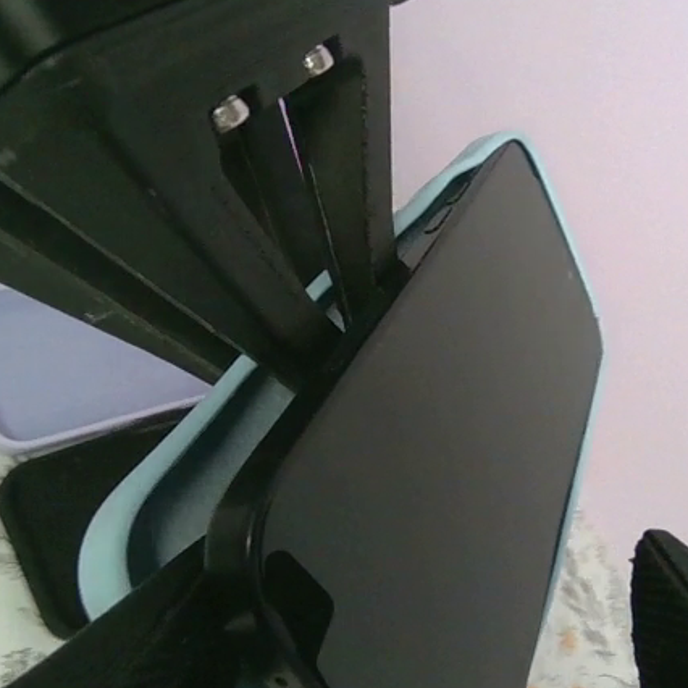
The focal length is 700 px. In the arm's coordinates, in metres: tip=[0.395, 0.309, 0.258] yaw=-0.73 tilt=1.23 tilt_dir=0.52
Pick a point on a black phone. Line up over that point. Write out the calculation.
Black phone: pixel (451, 438)
Spot straight below the gripper: (410, 589)
Error right in the image ≈ 0.008 m
Error up in the image ≈ 0.027 m
Image right, in the arm's axes = (cos(yaw), sin(yaw)) = (cos(-0.73), sin(-0.73)) = (0.745, -0.667)
Image up, in the arm's axes = (-sin(yaw), cos(yaw)) = (0.667, 0.745)
Move = error right * image right + error up * image up = 0.008 * (0.745, -0.667) + 0.027 * (0.667, 0.745) = (0.024, 0.015) m
Target = tip + move = (0.395, 0.309) + (0.024, 0.015) = (0.419, 0.324) m
Distance to move = sqrt(0.024^2 + 0.015^2) = 0.028 m
Lined up before the move (within 0.02 m)? 0.028 >= 0.02, so no
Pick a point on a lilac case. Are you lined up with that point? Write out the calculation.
Lilac case: pixel (47, 365)
Spot straight below the gripper: (410, 589)
Error right in the image ≈ -0.031 m
Error up in the image ≈ 0.144 m
Image right, in the arm's axes = (cos(yaw), sin(yaw)) = (cos(-0.73), sin(-0.73)) = (0.745, -0.667)
Image up, in the arm's axes = (-sin(yaw), cos(yaw)) = (0.667, 0.745)
Move = error right * image right + error up * image up = -0.031 * (0.745, -0.667) + 0.144 * (0.667, 0.745) = (0.073, 0.128) m
Target = tip + move = (0.395, 0.309) + (0.073, 0.128) = (0.468, 0.437) m
Distance to move = sqrt(0.073^2 + 0.128^2) = 0.147 m
Lined up (within 0.02 m)? 0.147 >= 0.02, so no
